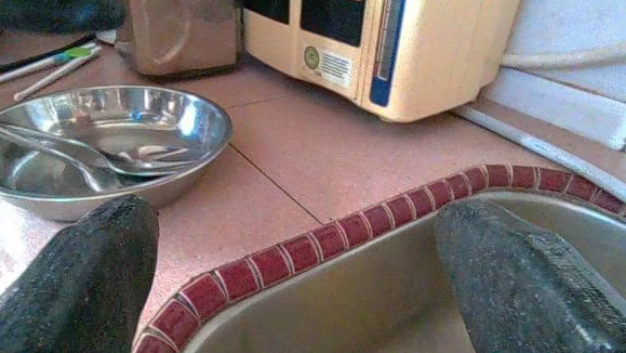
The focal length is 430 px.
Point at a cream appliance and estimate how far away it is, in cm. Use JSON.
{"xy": [399, 26], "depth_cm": 29.1}
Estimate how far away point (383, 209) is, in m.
0.27
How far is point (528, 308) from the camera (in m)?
0.07
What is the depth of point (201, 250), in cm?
23.2
